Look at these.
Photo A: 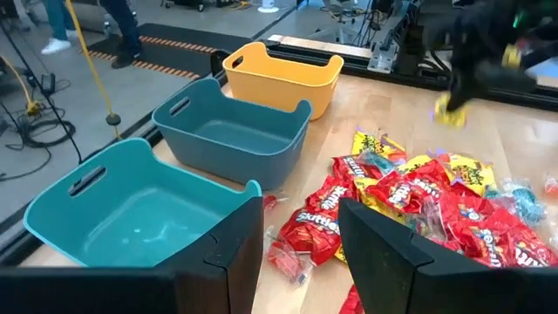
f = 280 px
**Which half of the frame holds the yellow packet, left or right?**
right

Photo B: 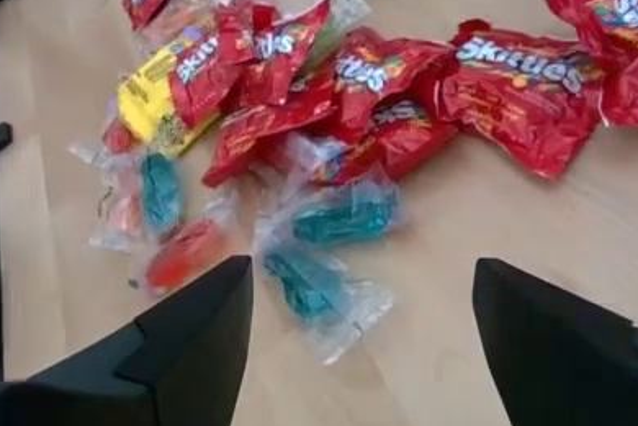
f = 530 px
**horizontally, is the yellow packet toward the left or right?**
left

